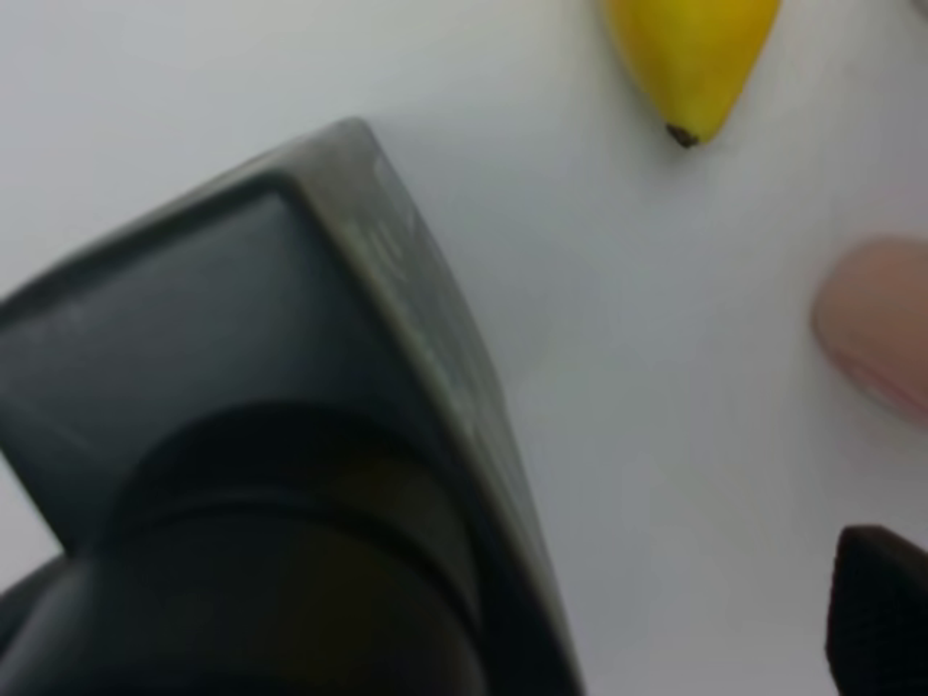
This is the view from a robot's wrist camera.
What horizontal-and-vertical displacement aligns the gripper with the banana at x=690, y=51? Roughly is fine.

3 centimetres right and 6 centimetres up.

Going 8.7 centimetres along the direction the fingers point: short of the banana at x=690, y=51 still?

Nope

